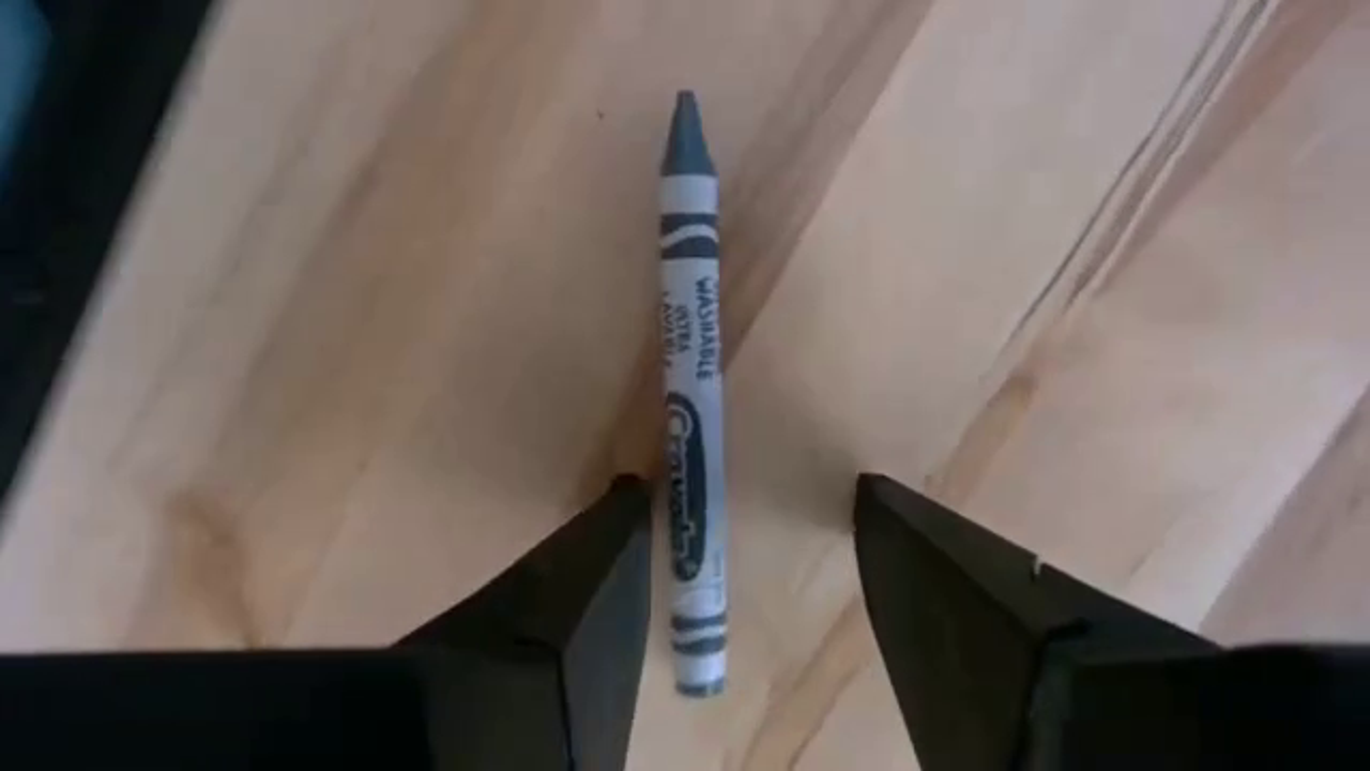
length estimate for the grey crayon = 9.2 cm
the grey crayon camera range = 10.2 cm
